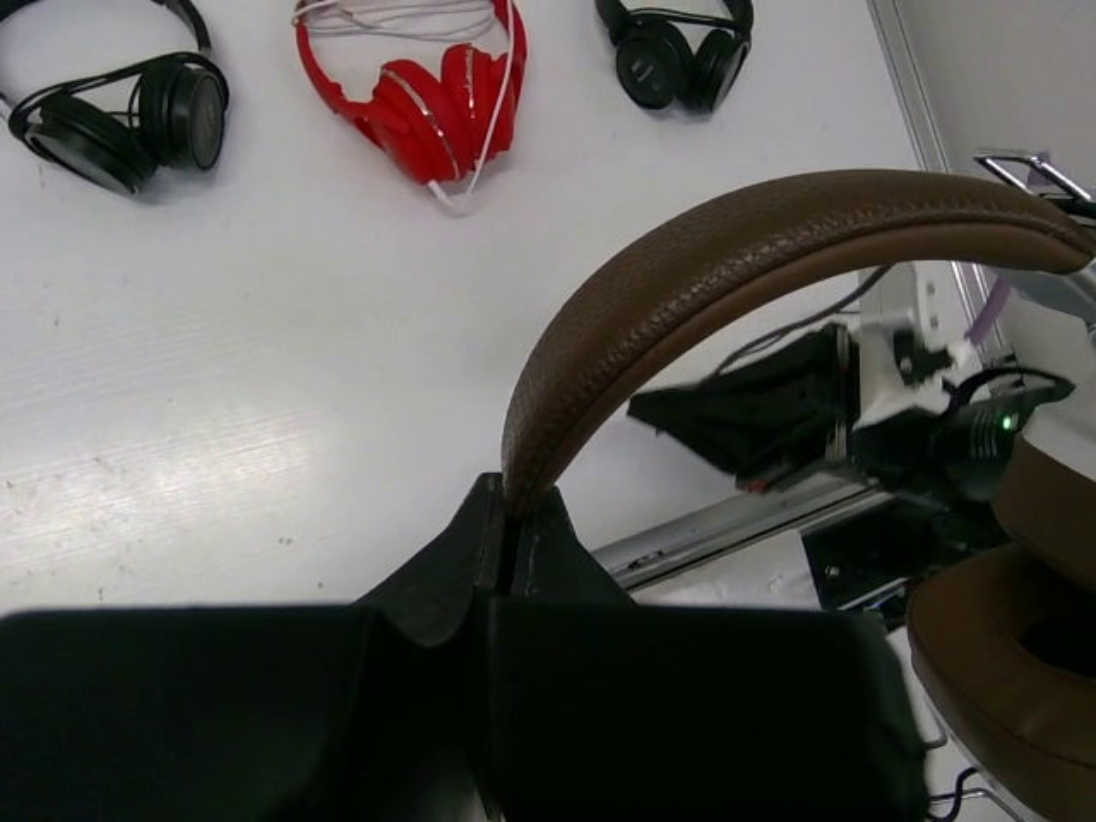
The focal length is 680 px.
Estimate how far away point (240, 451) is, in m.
0.47
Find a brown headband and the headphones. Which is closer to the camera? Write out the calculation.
Brown headband: at (766, 240), depth: about 10.3 cm
Headphones: at (660, 72), depth: about 56.9 cm
Comparison: 10.3 < 56.9
Closer to the camera: brown headband
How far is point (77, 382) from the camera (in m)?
0.45
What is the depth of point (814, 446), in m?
0.37
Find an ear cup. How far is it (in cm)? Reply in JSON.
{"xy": [81, 137], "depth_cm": 40.9}
